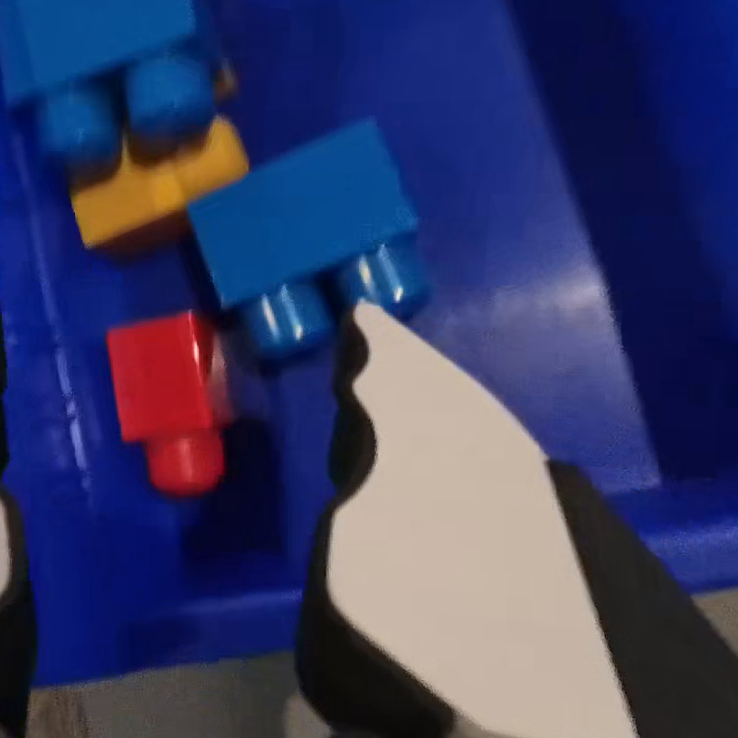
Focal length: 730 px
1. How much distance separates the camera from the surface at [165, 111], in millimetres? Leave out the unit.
202
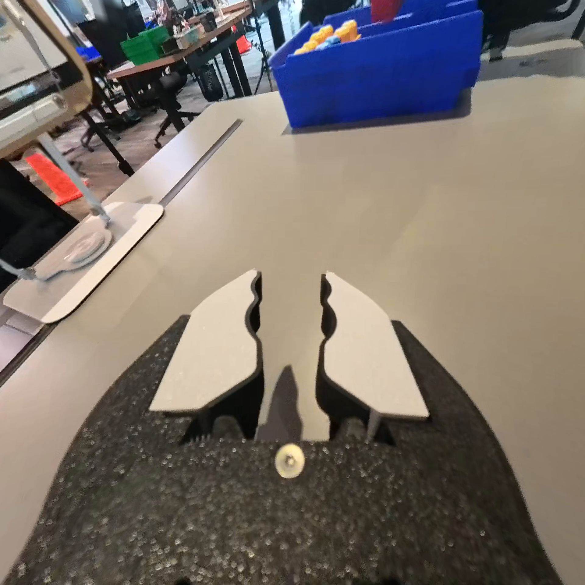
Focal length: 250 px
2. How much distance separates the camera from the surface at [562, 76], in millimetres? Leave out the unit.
346
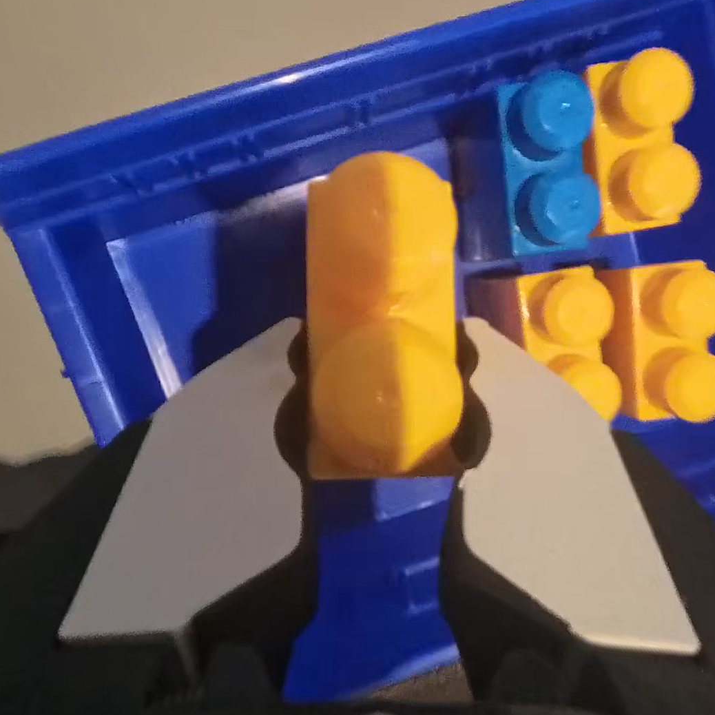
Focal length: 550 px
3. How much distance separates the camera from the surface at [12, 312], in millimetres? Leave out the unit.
283
